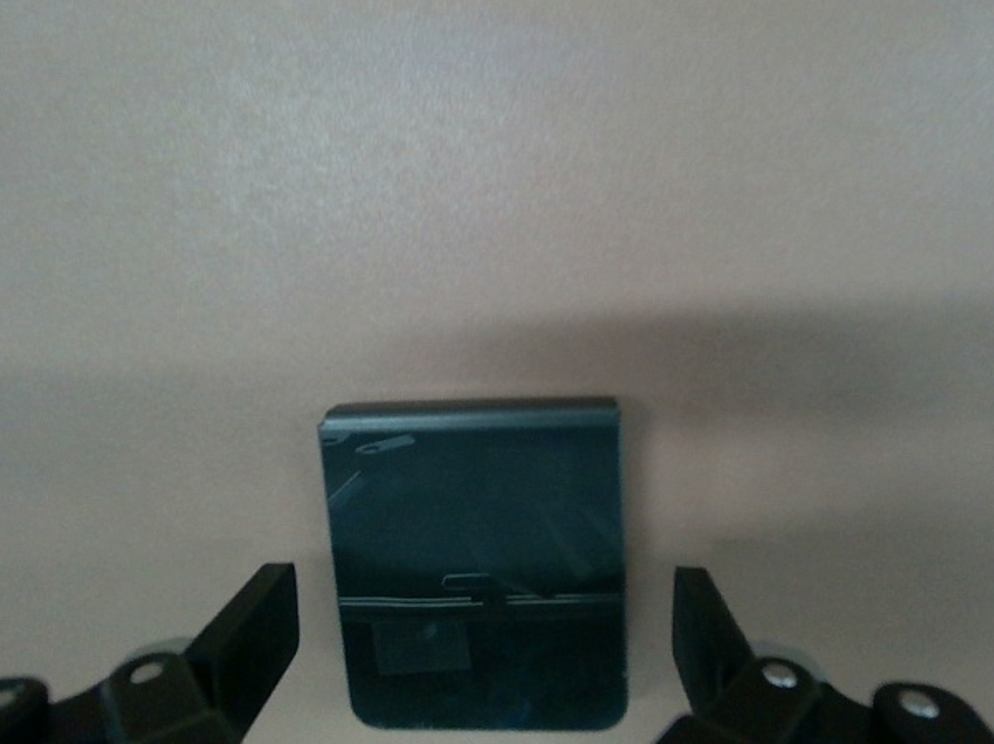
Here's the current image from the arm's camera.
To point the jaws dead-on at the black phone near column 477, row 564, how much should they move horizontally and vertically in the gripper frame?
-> Left 0.1 inches and up 0.3 inches
